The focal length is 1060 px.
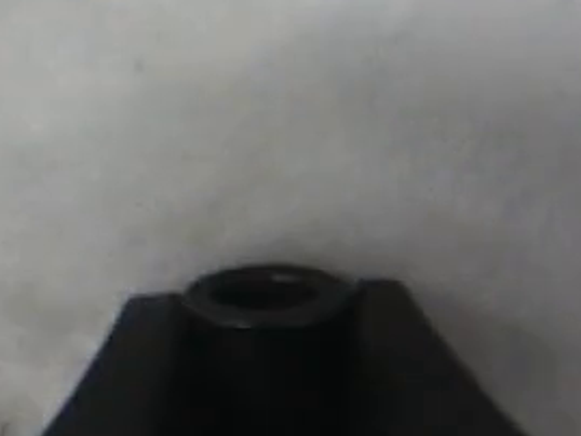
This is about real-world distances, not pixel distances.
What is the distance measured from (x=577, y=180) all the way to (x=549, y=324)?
0.055 ft

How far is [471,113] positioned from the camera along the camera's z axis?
0.376 feet

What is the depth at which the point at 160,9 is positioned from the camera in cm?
11.2

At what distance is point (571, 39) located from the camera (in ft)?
0.37

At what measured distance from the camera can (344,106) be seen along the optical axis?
0.12m

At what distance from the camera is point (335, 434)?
11.0 cm

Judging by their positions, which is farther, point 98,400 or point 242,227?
point 242,227

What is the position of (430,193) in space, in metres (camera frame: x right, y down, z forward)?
(0.015, -0.003, 0.117)

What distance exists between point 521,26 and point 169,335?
0.05 metres

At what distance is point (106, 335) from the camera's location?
12.2 cm

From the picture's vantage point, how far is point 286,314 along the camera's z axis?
0.11 m

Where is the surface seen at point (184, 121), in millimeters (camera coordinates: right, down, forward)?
(-12, -11, 115)

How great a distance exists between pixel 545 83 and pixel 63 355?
0.06 meters

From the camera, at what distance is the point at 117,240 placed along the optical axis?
0.12 meters

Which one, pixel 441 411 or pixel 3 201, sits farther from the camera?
pixel 3 201

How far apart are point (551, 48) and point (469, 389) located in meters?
0.04
